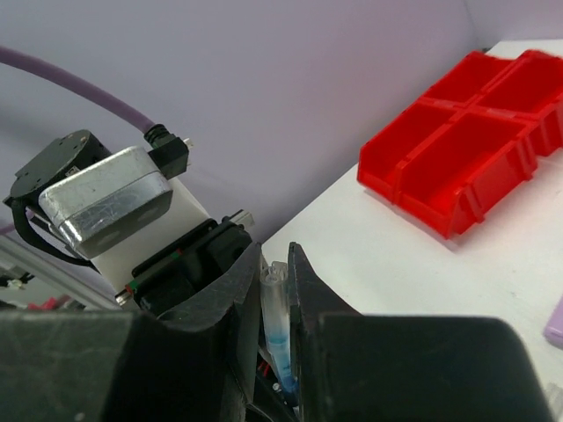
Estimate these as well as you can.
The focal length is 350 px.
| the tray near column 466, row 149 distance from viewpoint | 21 inches |
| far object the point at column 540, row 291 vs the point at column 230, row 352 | the point at column 540, row 291 |
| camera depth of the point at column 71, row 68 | 22 inches |
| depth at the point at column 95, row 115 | 23 inches |
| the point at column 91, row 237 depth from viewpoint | 5 inches |
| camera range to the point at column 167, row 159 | 6 inches |
